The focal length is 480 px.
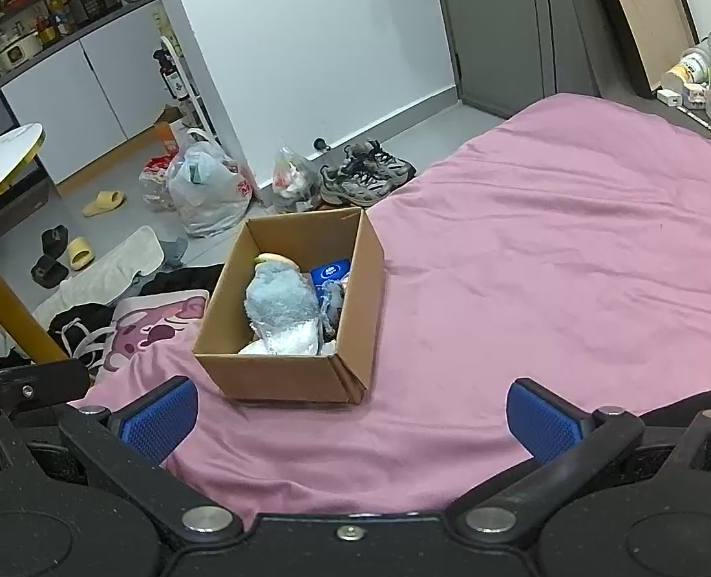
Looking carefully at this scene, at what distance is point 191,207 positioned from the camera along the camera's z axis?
144.2 centimetres

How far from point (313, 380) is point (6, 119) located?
2781mm

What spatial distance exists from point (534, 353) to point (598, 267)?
134mm

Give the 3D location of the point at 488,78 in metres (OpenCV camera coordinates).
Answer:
(0.484, -0.753, 1.580)

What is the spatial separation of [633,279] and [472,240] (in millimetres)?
198

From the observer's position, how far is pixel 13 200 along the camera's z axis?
2.347 metres

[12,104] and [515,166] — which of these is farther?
[12,104]

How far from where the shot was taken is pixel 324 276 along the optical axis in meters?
0.558

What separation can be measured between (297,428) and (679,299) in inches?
15.99

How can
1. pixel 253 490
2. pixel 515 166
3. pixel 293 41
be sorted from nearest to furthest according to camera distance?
pixel 253 490 → pixel 515 166 → pixel 293 41

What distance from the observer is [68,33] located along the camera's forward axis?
6.231 feet

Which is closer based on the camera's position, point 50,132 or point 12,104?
point 12,104

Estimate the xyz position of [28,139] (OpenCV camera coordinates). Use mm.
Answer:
(-590, -260, 695)

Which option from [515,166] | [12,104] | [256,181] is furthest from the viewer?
[12,104]

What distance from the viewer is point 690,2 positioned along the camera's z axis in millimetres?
780

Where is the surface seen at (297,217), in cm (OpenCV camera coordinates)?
(-6.6, -8.1, 54.5)

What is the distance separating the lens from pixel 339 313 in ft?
1.597

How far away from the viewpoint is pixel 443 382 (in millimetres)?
447

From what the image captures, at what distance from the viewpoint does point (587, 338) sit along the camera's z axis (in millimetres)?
424

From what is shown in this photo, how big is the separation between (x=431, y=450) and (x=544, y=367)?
12.9cm

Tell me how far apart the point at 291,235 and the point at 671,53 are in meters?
0.888

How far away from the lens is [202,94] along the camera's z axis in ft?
4.731

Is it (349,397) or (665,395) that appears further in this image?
(349,397)
